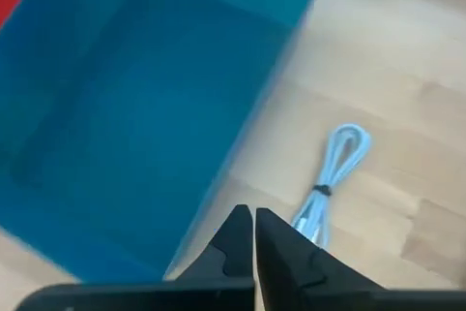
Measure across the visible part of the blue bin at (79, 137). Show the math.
Real size ~ 18.6 cm
Edge pixels: (9, 20), (229, 159)
Apparent size = sqrt((229 - 9)**2 + (159 - 20)**2) = 260 px
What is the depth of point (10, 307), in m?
0.23
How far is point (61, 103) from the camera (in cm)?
26.8
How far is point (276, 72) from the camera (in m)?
0.26
